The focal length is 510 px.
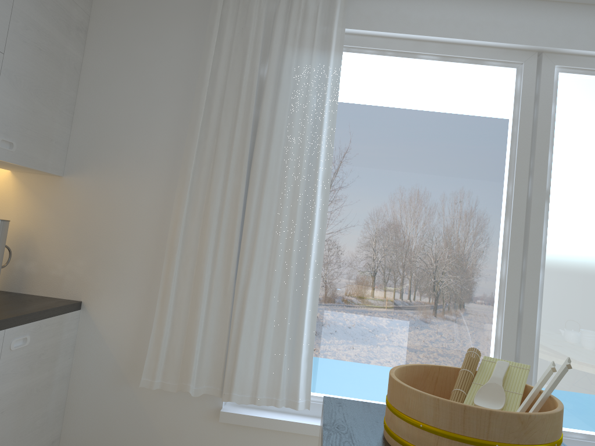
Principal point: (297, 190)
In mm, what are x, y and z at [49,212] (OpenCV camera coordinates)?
(-1247, 112, 2588)

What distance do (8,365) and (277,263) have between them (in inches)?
45.2

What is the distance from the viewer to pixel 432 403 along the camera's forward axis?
1041 mm

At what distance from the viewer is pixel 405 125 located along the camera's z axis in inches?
104

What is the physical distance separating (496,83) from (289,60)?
1064mm

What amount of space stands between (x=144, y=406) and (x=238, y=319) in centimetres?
65

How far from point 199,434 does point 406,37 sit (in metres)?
2.19

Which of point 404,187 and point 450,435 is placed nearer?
point 450,435

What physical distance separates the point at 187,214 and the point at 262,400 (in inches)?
36.5

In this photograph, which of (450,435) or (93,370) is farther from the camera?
(93,370)

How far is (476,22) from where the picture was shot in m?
2.57

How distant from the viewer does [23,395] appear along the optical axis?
2.11m

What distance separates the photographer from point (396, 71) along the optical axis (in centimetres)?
266

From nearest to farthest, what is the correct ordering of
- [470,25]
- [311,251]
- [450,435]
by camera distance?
1. [450,435]
2. [311,251]
3. [470,25]

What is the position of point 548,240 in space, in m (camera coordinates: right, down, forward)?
(1.23, 0.25, 2.53)

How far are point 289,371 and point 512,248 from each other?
1.22 metres

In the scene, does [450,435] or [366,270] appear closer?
[450,435]

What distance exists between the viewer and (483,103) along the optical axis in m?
2.62

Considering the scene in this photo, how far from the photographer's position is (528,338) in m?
2.45

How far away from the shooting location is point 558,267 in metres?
2.51

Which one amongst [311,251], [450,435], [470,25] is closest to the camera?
[450,435]

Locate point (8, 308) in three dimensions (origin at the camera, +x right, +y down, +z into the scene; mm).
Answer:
(-1195, 489, 2127)

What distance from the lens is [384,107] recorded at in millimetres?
2645
